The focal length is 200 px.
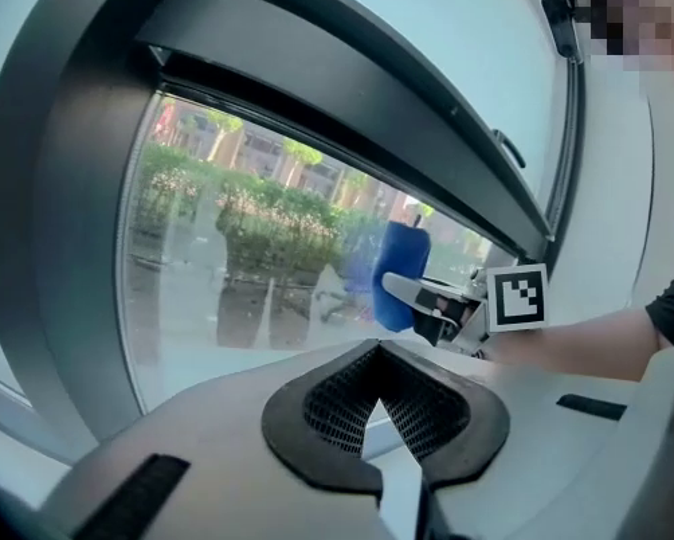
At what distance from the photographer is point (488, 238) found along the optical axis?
392mm

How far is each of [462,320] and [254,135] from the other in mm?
301

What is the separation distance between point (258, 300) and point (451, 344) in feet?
0.811

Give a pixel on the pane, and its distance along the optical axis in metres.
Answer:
(236,263), 0.250 metres

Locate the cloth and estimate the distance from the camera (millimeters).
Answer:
(403, 247), 246 millimeters

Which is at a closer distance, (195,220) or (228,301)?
(195,220)

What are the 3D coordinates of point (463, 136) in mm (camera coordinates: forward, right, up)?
(179, 147, 158)

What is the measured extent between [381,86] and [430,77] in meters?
0.050

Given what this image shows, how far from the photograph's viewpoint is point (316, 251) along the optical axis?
11.11 inches

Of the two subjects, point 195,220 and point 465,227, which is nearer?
point 195,220

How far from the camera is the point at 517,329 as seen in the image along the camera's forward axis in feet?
0.486

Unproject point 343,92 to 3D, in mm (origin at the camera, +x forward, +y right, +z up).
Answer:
(126, -1, 140)

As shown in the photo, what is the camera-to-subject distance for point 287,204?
24.2 cm

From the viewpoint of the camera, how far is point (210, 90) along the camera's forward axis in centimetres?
13.3

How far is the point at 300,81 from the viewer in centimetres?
11.4

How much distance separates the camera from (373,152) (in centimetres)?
18.1

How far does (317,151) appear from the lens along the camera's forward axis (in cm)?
22.0

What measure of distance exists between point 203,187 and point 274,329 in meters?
0.215

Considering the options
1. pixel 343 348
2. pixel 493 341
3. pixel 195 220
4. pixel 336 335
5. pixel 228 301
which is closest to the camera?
pixel 343 348
